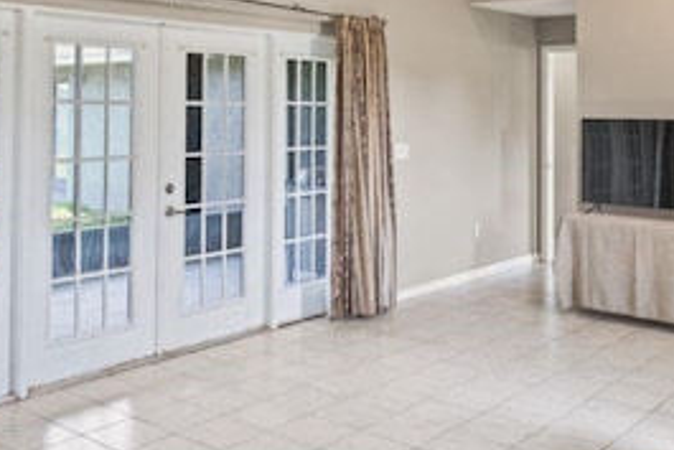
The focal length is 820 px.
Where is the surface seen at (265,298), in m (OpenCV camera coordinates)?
(-0.51, 0.50, 5.82)

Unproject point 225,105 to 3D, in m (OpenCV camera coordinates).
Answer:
(-0.75, -0.80, 5.34)

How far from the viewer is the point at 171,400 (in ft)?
14.6

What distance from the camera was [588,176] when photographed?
6.50m

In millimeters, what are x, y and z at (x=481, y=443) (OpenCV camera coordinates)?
(657, 990, 3987)

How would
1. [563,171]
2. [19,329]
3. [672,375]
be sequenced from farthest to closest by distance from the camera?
[563,171], [672,375], [19,329]

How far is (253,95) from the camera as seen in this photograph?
5.50 meters

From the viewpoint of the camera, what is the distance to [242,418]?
13.9ft

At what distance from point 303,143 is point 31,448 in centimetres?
295

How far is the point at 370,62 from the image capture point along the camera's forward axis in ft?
19.8

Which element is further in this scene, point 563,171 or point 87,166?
point 563,171

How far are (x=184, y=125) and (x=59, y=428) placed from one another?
1.94 metres

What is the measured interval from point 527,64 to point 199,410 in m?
5.29

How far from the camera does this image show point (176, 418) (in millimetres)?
4215

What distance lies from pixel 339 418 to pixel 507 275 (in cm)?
390

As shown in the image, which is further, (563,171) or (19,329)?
(563,171)

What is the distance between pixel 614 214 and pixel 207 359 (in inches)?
131

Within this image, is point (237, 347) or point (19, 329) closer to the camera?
point (19, 329)

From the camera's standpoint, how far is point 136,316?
4.96m

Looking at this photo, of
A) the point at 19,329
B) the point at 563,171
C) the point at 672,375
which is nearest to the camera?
the point at 19,329

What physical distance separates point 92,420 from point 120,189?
52.4 inches

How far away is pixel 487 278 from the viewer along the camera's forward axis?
302 inches

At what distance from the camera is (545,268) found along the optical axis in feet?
26.9
